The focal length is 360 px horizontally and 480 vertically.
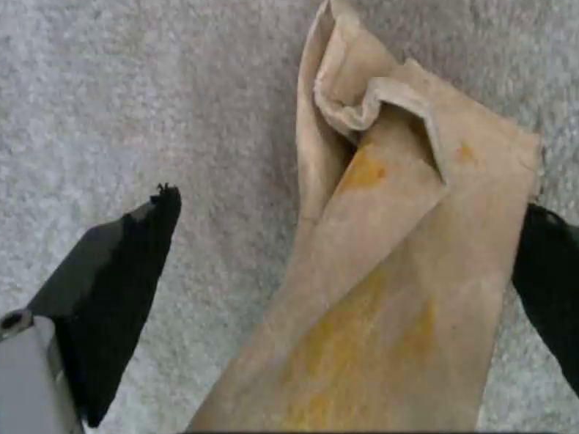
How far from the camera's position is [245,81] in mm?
138

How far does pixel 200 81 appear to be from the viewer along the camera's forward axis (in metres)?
0.140

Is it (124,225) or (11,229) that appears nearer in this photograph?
(124,225)

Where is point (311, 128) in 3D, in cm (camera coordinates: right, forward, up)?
(0.7, 11.6, 2.2)

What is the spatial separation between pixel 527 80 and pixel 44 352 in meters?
0.154

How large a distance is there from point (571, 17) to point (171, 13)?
14.3 centimetres

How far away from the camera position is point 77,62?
14.3cm

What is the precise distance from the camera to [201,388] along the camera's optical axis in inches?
6.93

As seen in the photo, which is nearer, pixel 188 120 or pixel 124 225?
pixel 124 225

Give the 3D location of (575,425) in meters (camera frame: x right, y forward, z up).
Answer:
(0.127, 0.158, -0.069)

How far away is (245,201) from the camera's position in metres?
0.150

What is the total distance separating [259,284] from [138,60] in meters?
0.084

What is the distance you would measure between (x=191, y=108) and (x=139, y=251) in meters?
0.059

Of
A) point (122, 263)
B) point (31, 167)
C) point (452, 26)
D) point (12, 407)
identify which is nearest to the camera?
point (12, 407)

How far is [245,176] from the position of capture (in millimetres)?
147

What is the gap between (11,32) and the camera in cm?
14.3

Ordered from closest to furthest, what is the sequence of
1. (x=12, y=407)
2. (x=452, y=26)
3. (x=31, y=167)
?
(x=12, y=407), (x=452, y=26), (x=31, y=167)

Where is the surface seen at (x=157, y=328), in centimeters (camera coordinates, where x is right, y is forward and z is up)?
(-6.1, 17.0, -3.9)

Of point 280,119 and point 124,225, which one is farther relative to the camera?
point 280,119

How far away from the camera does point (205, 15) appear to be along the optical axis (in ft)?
0.438

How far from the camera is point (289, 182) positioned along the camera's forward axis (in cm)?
14.6

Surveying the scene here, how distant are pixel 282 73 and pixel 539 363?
0.142m

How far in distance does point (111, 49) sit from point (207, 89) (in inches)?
1.54
